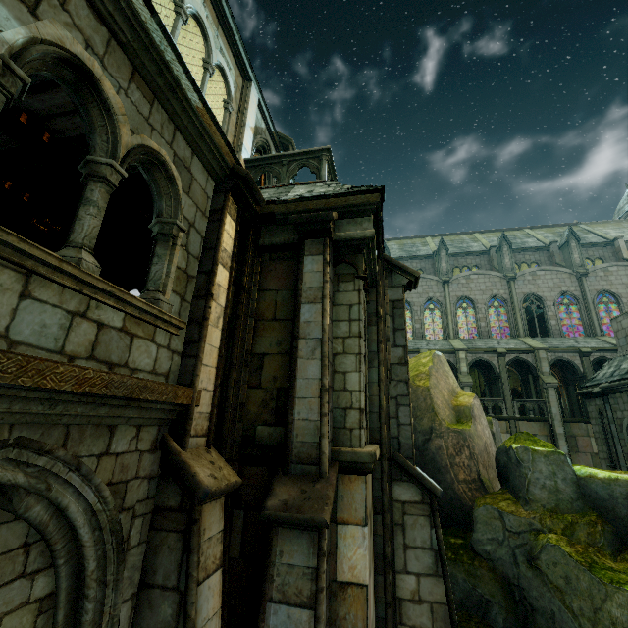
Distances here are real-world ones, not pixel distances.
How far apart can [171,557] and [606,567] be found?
6.40m

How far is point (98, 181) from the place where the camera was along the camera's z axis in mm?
3012

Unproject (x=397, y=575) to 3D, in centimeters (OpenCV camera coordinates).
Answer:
(140, 435, 523)

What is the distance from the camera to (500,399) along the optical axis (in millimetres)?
24938

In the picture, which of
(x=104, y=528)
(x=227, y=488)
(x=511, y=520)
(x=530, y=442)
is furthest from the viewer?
(x=530, y=442)

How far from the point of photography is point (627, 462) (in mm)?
13711

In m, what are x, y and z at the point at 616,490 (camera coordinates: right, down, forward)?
(5.42, 3.15, 5.62)

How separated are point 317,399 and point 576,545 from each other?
207 inches

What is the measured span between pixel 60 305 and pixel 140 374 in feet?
3.52

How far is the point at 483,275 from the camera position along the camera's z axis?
3189cm

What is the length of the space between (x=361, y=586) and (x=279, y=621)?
3.62 feet

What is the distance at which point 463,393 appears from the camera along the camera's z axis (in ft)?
34.1

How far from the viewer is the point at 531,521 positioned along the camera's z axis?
5969mm

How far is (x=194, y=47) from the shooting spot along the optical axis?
705 centimetres

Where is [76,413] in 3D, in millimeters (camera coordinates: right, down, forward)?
(-1890, 791, 2494)

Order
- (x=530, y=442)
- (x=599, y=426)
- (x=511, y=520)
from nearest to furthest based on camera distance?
1. (x=511, y=520)
2. (x=530, y=442)
3. (x=599, y=426)

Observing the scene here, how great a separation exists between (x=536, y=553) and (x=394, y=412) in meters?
3.33

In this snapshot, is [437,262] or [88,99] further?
[437,262]

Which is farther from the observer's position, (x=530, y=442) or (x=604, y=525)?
(x=530, y=442)

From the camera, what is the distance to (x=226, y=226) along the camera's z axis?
15.6ft

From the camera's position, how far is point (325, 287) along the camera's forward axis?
5008 mm

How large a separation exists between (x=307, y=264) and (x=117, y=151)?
116 inches

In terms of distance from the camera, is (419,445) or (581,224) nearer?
(419,445)
